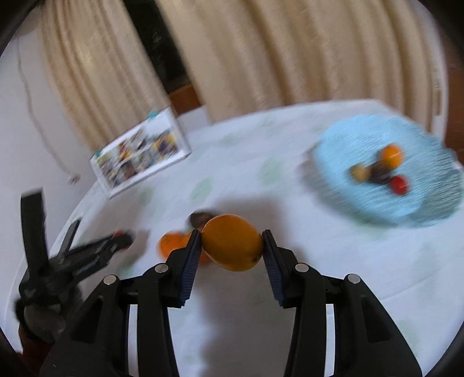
The physical width of the orange fruit at 231,241 comes out to 4.1 cm.
Looking through the camera, the light blue lattice basket is about 21.8 cm away.
Of the orange fruit at 231,241 and the dark fruit at 380,176, nearest the camera position is the orange fruit.
